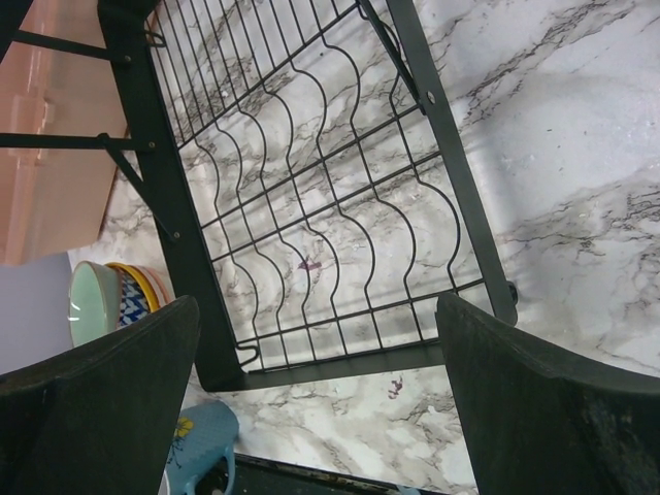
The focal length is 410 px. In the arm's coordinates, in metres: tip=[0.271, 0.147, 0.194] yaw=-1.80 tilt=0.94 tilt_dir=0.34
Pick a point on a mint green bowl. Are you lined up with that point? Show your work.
Mint green bowl: pixel (95, 289)
Spot straight below the gripper: (470, 252)
Offset right in the picture ~ -0.348 m
Offset up in the picture ~ -0.050 m
Picture right, in the arm's axes = (cos(yaw), sin(yaw)) = (cos(-1.80), sin(-1.80)) = (-0.227, -0.974)
Picture up, in the arm's axes = (-sin(yaw), cos(yaw)) = (0.974, -0.227)
Move = offset right * picture right + offset up * picture up = -0.348 * (-0.227, -0.974) + (-0.050) * (0.974, -0.227) = (0.030, 0.350) m
Goal = tip + move = (0.271, 0.147) + (0.030, 0.350) = (0.301, 0.497) m
Length of the move = sqrt(0.030**2 + 0.350**2) = 0.351 m
Lined up (within 0.02 m)? 0.351 >= 0.02, so no
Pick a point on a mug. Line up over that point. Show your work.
Mug: pixel (207, 427)
Spot straight below the gripper: (470, 252)
Offset right in the picture ~ -0.280 m
Offset up in the picture ~ -0.216 m
Picture right, in the arm's axes = (cos(yaw), sin(yaw)) = (cos(-1.80), sin(-1.80)) = (-0.227, -0.974)
Picture up, in the arm's axes = (-sin(yaw), cos(yaw)) = (0.974, -0.227)
Move = offset right * picture right + offset up * picture up = -0.280 * (-0.227, -0.974) + (-0.216) * (0.974, -0.227) = (-0.147, 0.322) m
Goal = tip + move = (0.271, 0.147) + (-0.147, 0.322) = (0.124, 0.469) m
Length of the move = sqrt((-0.147)**2 + 0.322**2) = 0.354 m
Already lined up (within 0.02 m)? 0.354 >= 0.02, so no
